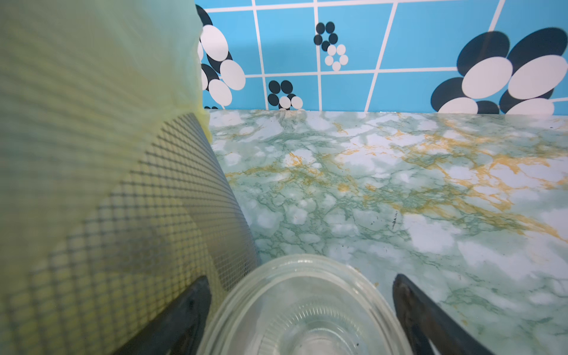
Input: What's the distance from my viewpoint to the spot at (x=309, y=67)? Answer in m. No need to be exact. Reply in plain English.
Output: In this image, the depth of the spot at (x=309, y=67) is roughly 0.36 m.
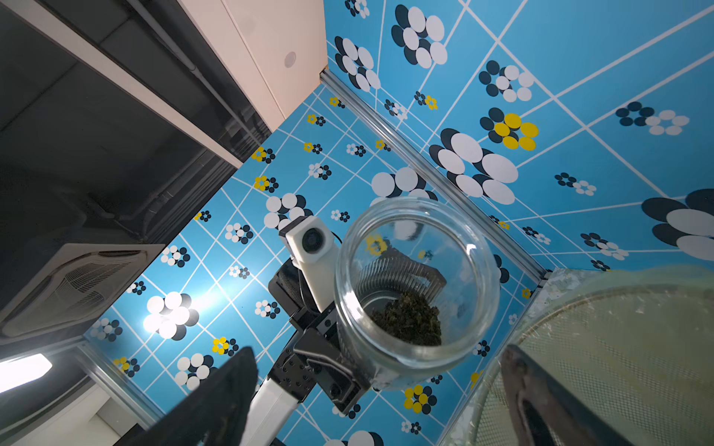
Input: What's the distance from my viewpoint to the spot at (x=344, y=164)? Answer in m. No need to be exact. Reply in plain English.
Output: In this image, the depth of the spot at (x=344, y=164) is roughly 0.84 m.
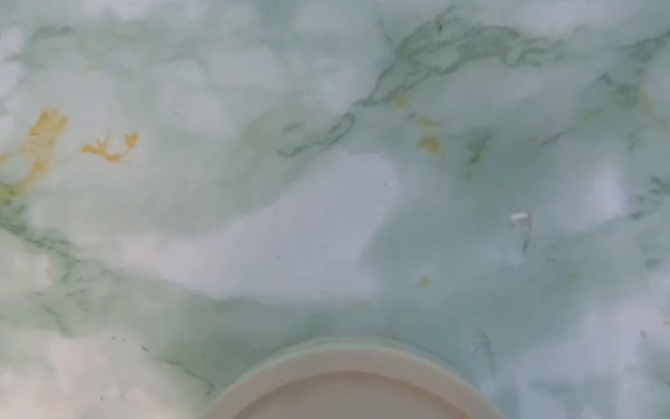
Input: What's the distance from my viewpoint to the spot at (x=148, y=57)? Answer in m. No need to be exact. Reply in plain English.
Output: In this image, the depth of the spot at (x=148, y=57) is roughly 0.13 m.
